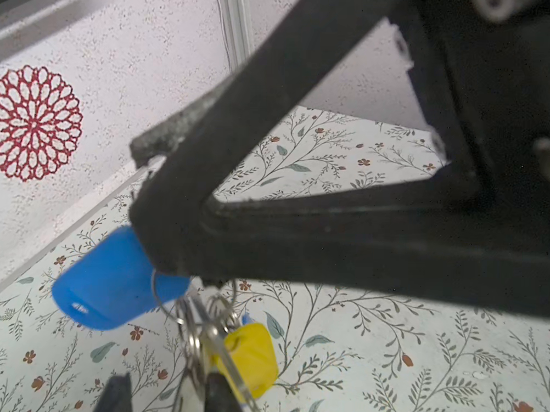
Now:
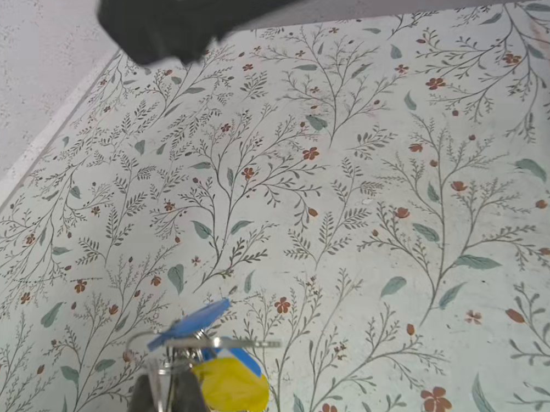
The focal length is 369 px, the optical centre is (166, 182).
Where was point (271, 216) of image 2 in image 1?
[357, 344]
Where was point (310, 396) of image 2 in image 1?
out of view
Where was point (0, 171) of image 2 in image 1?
[92, 184]
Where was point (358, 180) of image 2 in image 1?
[471, 343]
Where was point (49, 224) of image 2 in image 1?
hidden
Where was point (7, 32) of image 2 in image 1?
[135, 62]
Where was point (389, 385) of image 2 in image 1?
out of view
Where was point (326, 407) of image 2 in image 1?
out of view
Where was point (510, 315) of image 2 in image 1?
out of view
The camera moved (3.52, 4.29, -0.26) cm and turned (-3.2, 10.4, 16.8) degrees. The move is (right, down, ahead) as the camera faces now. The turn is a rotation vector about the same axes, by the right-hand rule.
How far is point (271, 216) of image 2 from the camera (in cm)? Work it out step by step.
Same point in image 1: (357, 344)
Lens distortion: small, but non-square pixels can throw off triangulation
Estimated depth ≈ 40.7 cm
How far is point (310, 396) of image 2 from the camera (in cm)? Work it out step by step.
Same point in image 1: out of view, so can't triangulate
Estimated depth ≈ 29.5 cm
